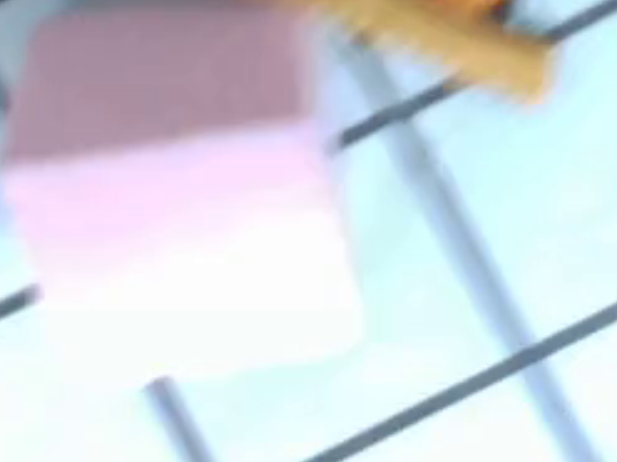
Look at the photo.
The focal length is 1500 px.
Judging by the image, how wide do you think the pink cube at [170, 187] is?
Around 3.7 cm, I'd say.
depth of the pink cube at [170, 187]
Around 17.7 cm.
